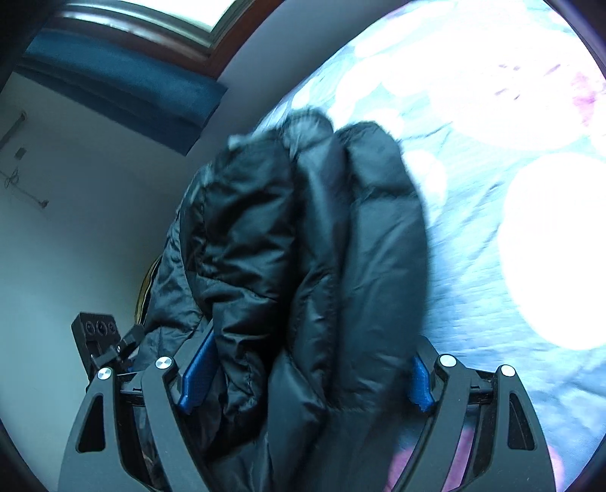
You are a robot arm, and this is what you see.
How far back from the lens is the spot at pixel column 230, row 123, in m?
0.754 m

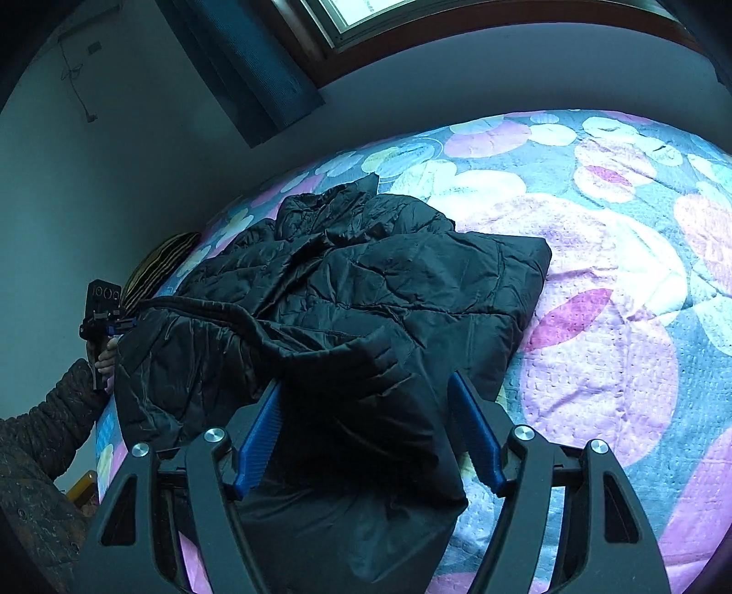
How far back from the lens is the spot at pixel column 365, row 187, in m?
0.345 m

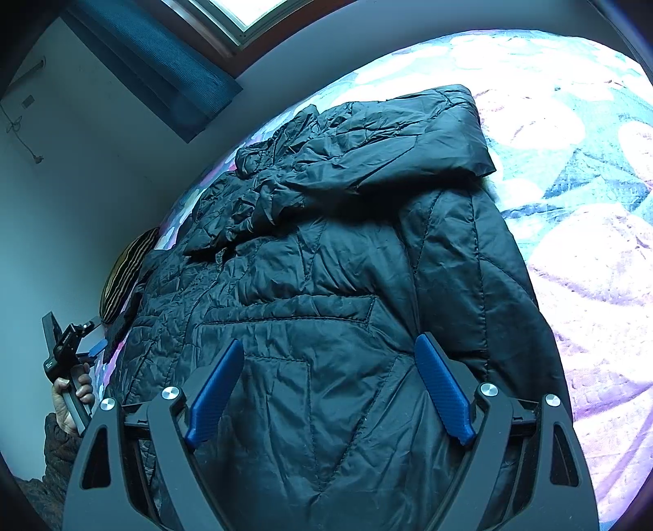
How far back from the lens is the spot at pixel column 175, row 176, in m?
0.949 m

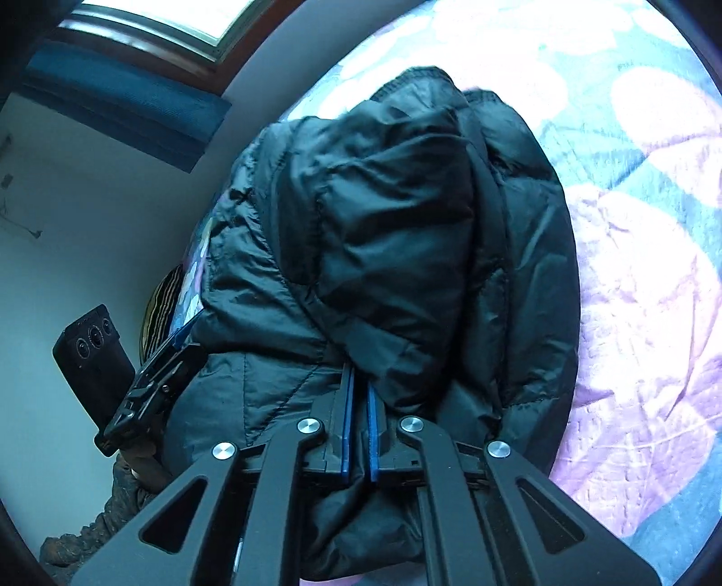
How far back from the lens is the spot at pixel column 432, row 153, in m?
0.076 m

